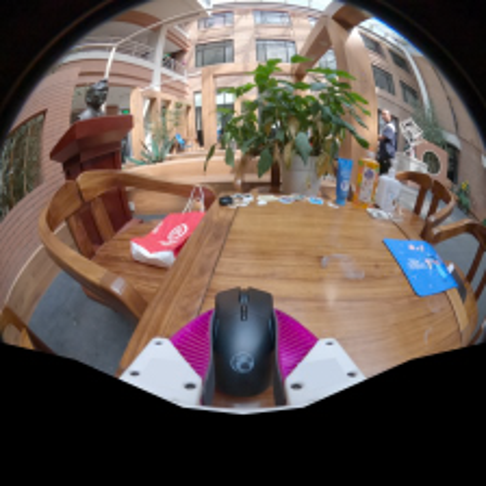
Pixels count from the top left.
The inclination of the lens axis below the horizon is 33°.
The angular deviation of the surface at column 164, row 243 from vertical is 79°.
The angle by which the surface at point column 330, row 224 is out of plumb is 90°.
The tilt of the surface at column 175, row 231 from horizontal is 19°.
